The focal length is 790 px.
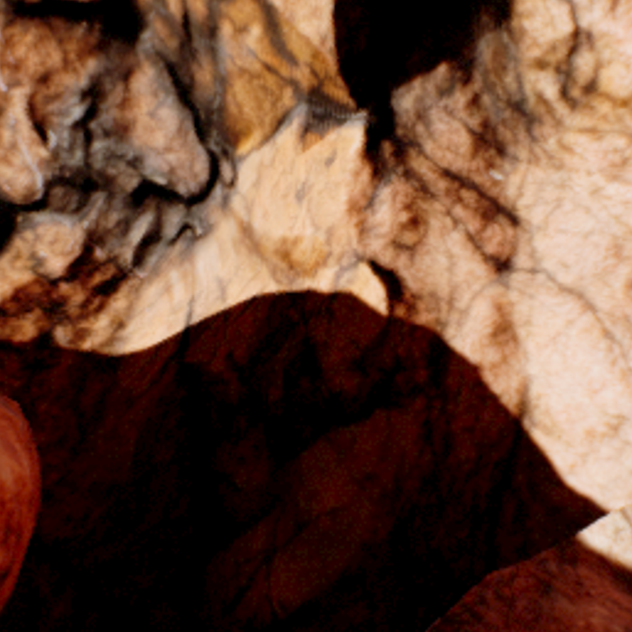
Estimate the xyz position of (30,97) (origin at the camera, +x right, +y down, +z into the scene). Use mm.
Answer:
(-5213, -4023, 14413)

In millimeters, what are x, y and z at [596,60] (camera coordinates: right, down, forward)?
(4173, -3813, 11567)

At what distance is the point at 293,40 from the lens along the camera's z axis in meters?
11.9

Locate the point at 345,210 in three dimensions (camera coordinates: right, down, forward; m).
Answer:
(0.43, -1.53, 11.30)

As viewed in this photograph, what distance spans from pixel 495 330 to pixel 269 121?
18.2 ft

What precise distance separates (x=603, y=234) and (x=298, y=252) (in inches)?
171

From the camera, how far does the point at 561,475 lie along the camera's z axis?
8854mm

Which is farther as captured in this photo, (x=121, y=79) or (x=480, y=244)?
(x=121, y=79)

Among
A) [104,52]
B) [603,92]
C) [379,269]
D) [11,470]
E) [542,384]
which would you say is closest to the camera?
[11,470]

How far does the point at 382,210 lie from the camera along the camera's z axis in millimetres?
11110

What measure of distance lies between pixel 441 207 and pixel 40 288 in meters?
7.38

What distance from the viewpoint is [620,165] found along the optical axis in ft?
35.8

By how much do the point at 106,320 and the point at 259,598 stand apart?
6.49 m

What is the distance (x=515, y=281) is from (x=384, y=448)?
119 inches

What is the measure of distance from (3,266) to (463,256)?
27.4ft

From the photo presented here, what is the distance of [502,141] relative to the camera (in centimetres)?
1207

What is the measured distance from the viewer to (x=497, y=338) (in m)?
9.74

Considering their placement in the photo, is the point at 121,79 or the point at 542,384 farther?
the point at 121,79

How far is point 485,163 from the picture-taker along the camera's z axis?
11.9m

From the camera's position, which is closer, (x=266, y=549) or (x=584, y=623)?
(x=584, y=623)

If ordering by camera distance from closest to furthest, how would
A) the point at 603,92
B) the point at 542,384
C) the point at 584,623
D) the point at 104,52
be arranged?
the point at 584,623
the point at 542,384
the point at 603,92
the point at 104,52

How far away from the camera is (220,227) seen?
13.9 meters

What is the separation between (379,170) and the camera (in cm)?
1149
